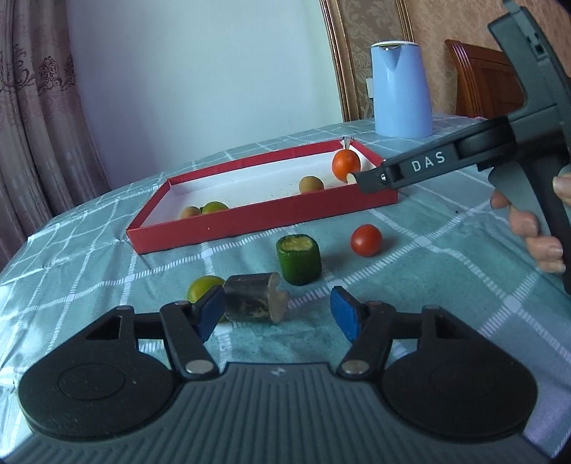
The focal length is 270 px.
Give me the width of the red tomato at pixel <366, 240>, please. (in cm) 2.8 cm
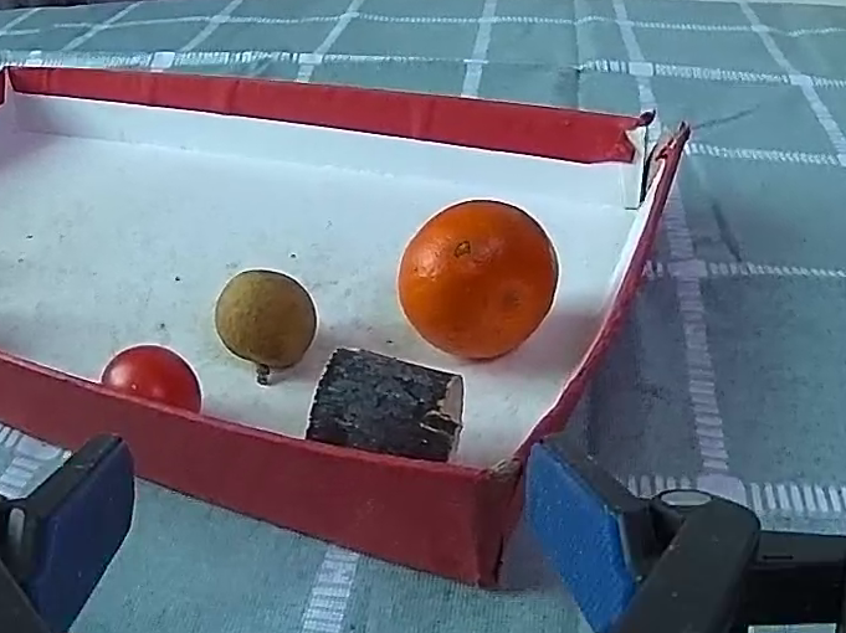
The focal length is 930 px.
Give me the width of the brown longan-like fruit at pixel <263, 315>, please. (in cm) 3.1 cm
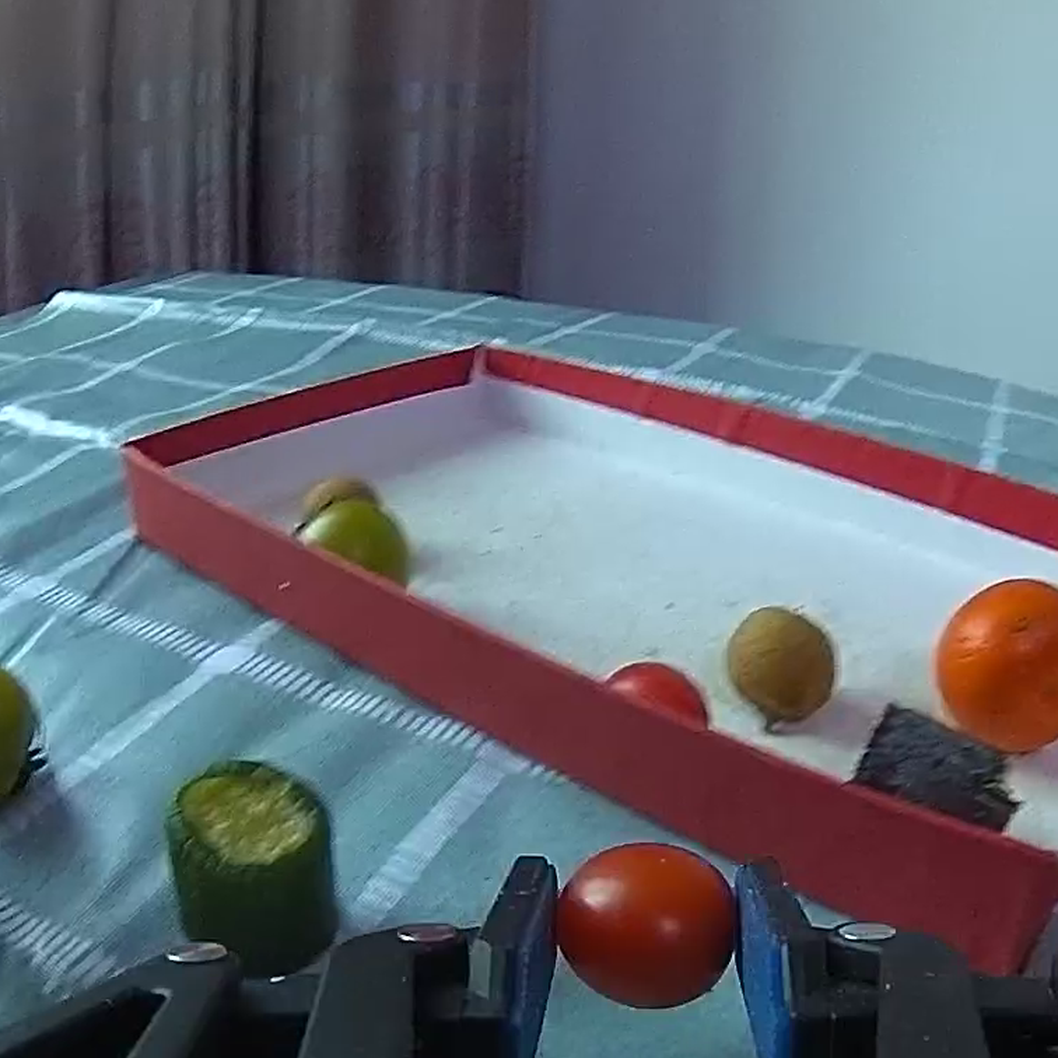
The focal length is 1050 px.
Give me the width of the brown longan at pixel <778, 659>, please. (in cm) 3.0 cm
